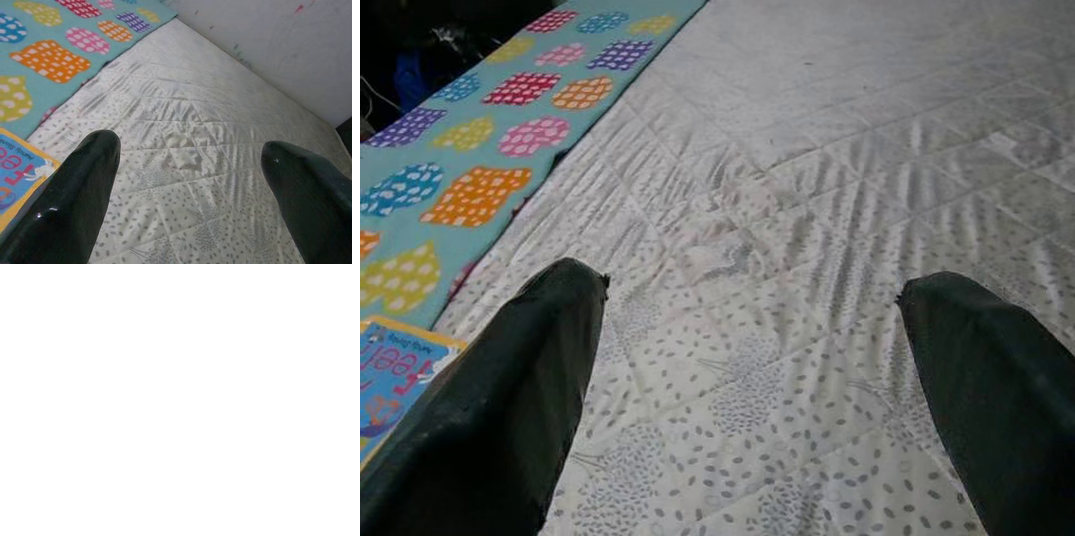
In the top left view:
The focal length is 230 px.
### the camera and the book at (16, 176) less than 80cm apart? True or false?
True

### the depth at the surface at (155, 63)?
That's 82.5cm.

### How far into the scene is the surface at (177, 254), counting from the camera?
It's 40.8cm away.

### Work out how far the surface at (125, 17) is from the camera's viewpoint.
93.4cm.

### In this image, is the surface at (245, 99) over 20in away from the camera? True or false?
True

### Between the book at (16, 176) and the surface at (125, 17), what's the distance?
About 80.1cm apart.

